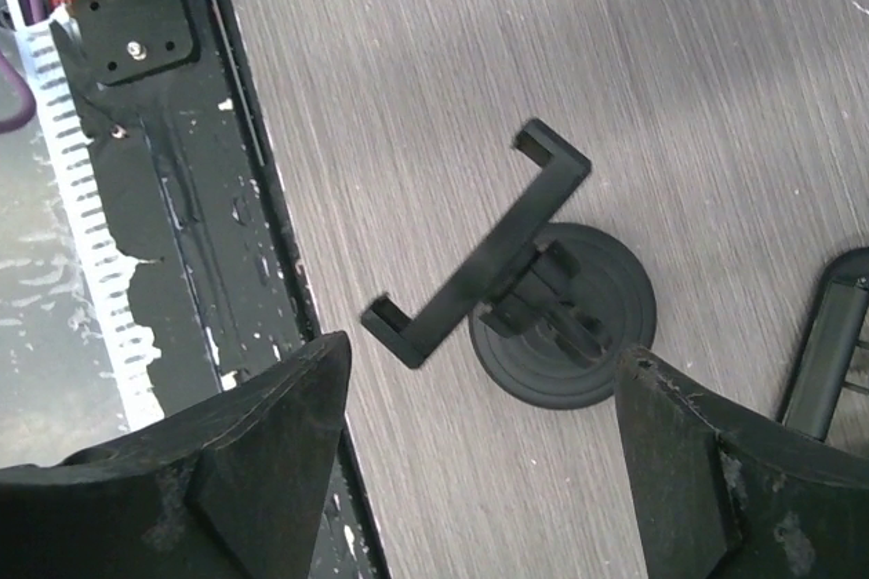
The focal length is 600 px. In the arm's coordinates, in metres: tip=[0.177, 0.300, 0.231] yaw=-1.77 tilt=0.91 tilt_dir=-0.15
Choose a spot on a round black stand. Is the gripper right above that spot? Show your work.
Round black stand: at (524, 363)
Going straight down, the gripper lands at: (506, 320)
Offset right in the image ≈ 0.011 m
Offset up in the image ≈ -0.025 m
Image right, in the arm's axes = (cos(yaw), sin(yaw)) = (cos(-1.77), sin(-1.77)) = (-0.198, -0.980)
Image up, in the arm's axes = (-sin(yaw), cos(yaw)) = (0.980, -0.198)
Move = offset right × image right + offset up × image up = 0.011 × (-0.198, -0.980) + (-0.025) × (0.980, -0.198) = (-0.027, -0.006) m
Goal = tip + move = (0.177, 0.300) + (-0.027, -0.006) = (0.150, 0.294) m
Length of the move = √((-0.027)² + (-0.006)²) = 0.028 m
Lined up (within 0.02 m)? 0.028 ≥ 0.02, so no
